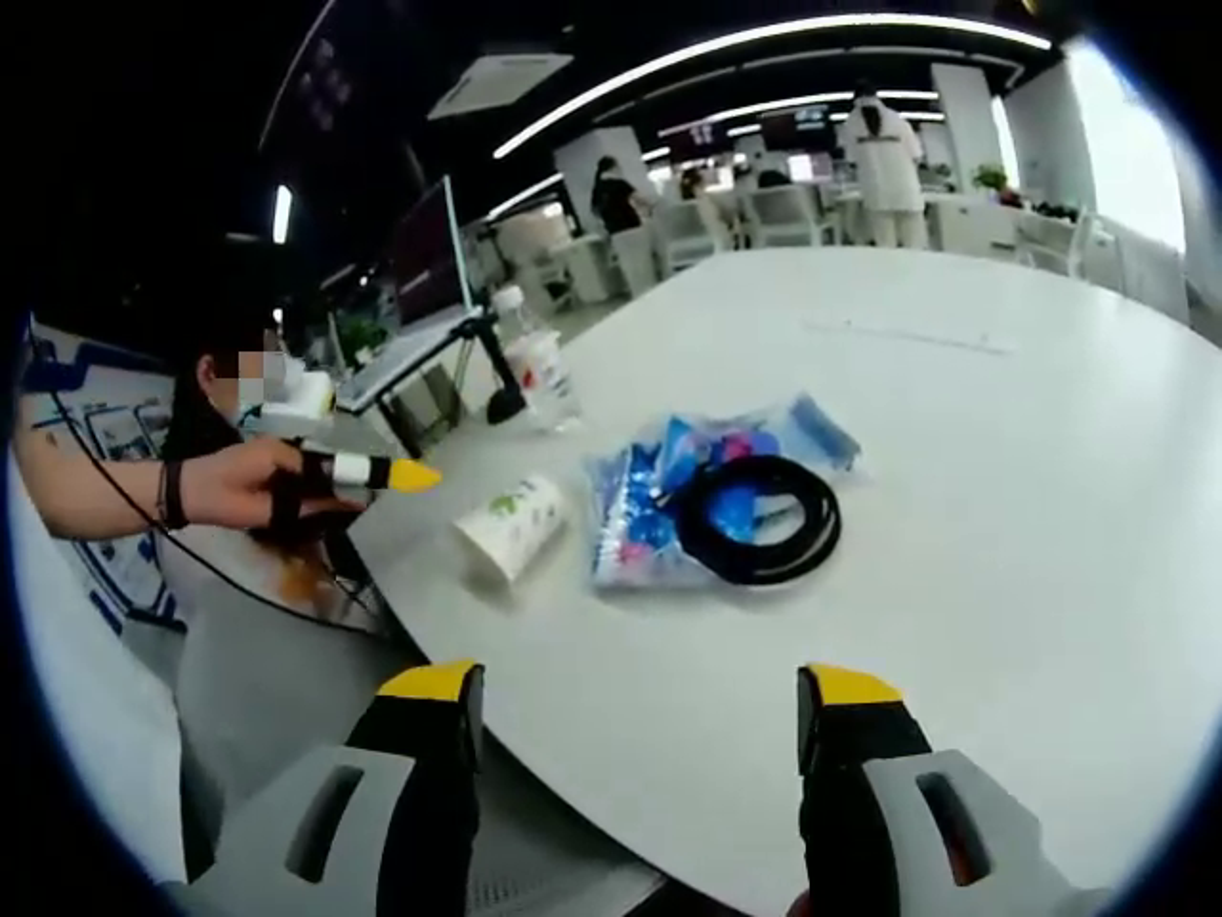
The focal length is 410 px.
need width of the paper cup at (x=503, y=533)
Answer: Approx. 5.2cm
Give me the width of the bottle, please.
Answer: Approx. 5.7cm
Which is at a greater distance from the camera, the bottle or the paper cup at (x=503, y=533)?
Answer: The bottle
